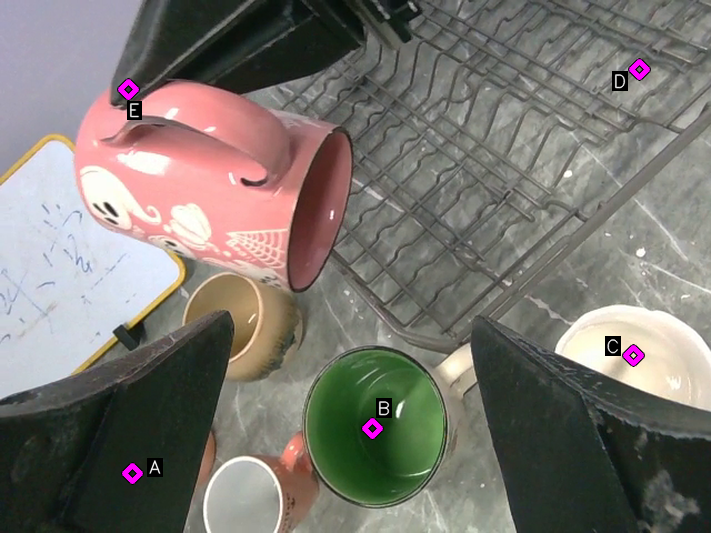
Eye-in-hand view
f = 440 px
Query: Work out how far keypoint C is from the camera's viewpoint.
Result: 13.0 inches.
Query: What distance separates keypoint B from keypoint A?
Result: 12.6 inches.
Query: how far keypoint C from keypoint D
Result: 10.8 inches.
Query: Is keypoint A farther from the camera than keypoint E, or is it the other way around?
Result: Keypoint E.
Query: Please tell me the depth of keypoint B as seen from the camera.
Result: 15.1 inches.
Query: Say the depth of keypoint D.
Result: 16.1 inches.
